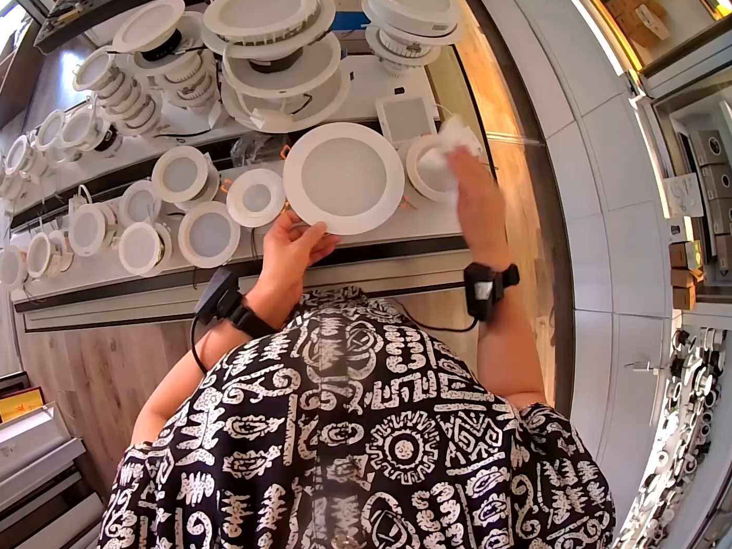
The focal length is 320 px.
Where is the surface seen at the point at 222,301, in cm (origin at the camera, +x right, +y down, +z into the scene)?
(-16.1, 2.9, 33.3)

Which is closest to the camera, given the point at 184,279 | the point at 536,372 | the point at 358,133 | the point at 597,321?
the point at 536,372

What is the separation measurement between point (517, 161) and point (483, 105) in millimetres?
368

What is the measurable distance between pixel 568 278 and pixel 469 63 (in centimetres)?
134.1

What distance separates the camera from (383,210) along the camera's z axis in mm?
439

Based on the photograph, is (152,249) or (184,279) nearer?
(152,249)

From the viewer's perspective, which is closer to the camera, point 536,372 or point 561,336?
point 536,372

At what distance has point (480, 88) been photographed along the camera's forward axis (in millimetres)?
1508

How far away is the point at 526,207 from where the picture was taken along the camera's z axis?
1.50 metres

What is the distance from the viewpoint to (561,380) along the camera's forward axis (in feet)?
5.12

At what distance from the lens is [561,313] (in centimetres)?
154.0

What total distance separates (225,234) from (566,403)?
200.0 centimetres

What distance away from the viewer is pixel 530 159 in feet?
4.97

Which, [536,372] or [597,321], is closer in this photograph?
[536,372]

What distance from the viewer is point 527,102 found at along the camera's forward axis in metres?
1.52

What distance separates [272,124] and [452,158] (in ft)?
0.87

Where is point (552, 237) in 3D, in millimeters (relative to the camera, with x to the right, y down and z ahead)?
(1027, -209, 1532)

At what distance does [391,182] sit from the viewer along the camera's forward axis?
1.438 ft

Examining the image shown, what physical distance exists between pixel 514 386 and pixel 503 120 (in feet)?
5.43

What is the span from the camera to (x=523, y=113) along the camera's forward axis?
1.52 m

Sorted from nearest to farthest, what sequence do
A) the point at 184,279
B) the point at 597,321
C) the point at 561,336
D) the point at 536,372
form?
the point at 536,372 < the point at 184,279 < the point at 597,321 < the point at 561,336

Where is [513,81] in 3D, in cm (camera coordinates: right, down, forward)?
(91.3, -115.0, 151.0)

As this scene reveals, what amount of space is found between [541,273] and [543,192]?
1.461ft
